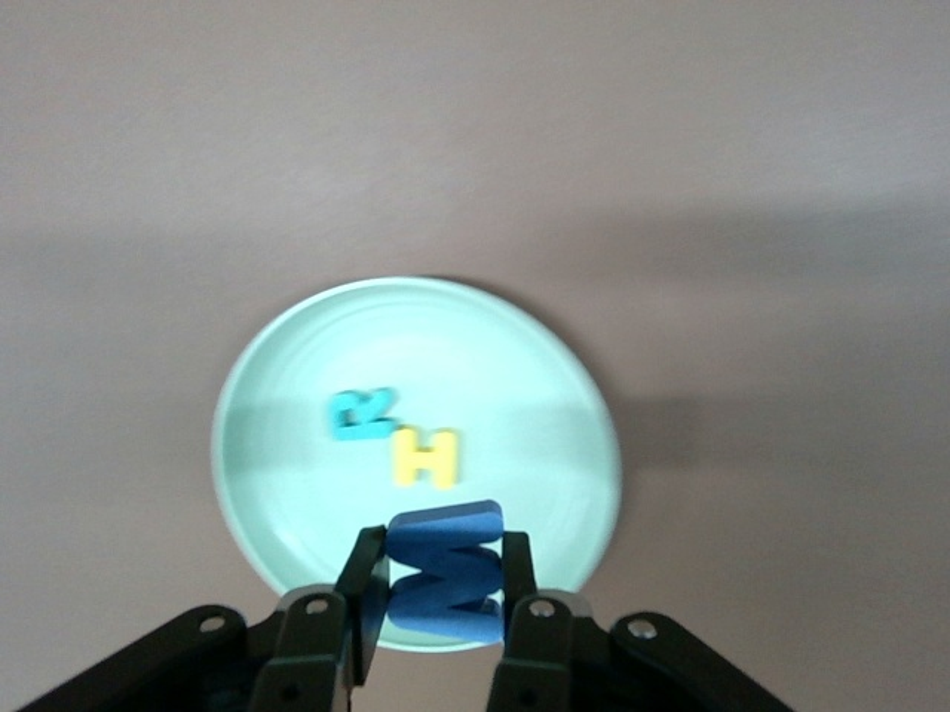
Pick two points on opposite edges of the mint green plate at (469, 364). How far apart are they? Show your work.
Physical size ~ 19.7 cm
Edge pixels: (212, 437), (613, 431)
Apparent size = sqrt((613 - 212)**2 + (437 - 431)**2) = 401 px
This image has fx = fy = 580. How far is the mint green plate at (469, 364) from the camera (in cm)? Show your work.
Depth = focal length * physical size / apparent size = 580 * 19.7 / 401 = 28.5 cm
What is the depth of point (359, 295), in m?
0.270
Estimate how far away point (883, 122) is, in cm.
24.4
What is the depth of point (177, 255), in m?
0.295
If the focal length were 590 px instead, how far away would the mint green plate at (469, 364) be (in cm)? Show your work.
Depth = focal length * physical size / apparent size = 590 * 19.7 / 401 = 29.0 cm
